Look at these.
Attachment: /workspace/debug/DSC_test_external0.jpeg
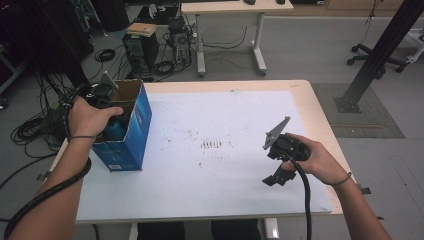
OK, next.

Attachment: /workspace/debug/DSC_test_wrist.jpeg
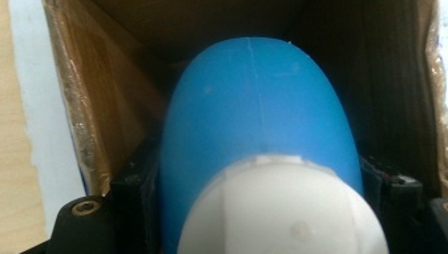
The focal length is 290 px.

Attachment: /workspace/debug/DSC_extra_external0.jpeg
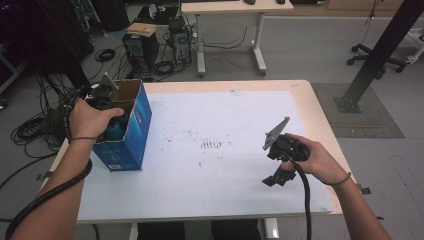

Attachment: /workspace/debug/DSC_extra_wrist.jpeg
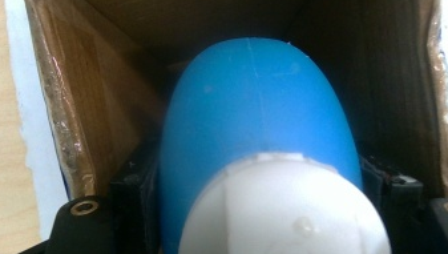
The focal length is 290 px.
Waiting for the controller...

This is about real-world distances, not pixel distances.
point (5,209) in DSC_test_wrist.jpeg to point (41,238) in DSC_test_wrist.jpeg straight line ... 1.7 inches.
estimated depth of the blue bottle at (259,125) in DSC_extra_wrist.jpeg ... 2.8 inches.
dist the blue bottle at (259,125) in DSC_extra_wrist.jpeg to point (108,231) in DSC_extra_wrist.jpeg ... 1.6 inches.
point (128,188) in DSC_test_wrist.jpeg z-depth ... 2.7 inches.
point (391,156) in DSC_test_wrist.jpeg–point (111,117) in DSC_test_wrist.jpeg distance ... 3.4 inches.
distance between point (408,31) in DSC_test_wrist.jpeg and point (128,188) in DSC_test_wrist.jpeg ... 3.4 inches.
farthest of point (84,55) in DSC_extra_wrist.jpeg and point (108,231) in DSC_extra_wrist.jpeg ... Point (84,55) in DSC_extra_wrist.jpeg.
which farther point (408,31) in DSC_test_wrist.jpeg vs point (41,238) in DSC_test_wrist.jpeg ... Point (41,238) in DSC_test_wrist.jpeg.
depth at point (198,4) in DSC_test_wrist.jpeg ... 4.6 inches.
